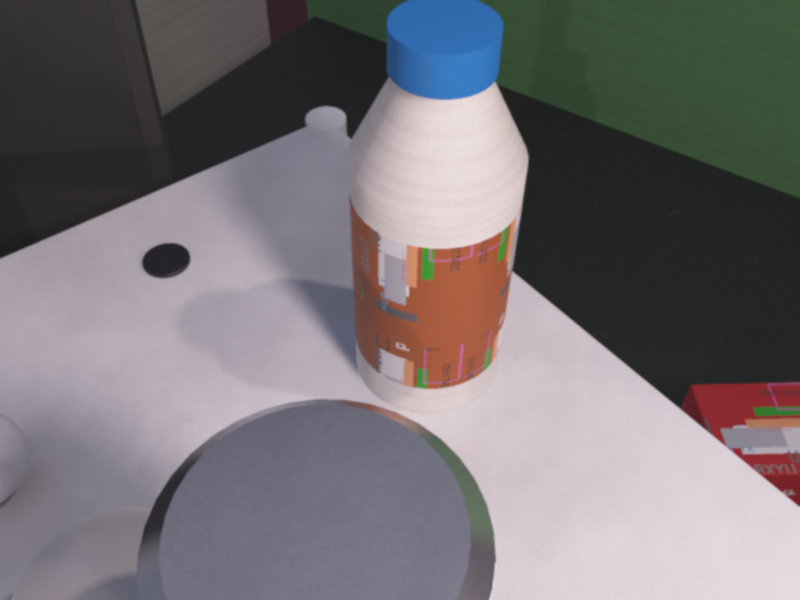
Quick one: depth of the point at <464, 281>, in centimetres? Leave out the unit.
25.4
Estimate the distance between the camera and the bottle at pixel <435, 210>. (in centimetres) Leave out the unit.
23.2
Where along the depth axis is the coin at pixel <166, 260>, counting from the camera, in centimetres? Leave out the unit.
35.0
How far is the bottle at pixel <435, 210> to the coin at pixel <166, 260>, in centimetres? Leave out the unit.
15.8
